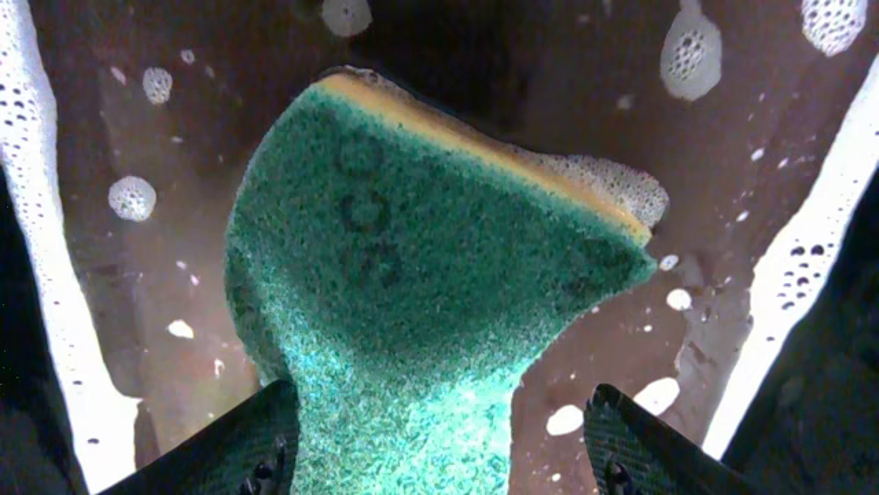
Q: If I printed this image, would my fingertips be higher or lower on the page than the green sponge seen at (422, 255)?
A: In the image, the fingertips appear lower than the green sponge seen at (422, 255).
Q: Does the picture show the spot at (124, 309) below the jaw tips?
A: No.
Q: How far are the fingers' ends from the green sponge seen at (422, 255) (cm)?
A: My estimate: 3.8 cm.
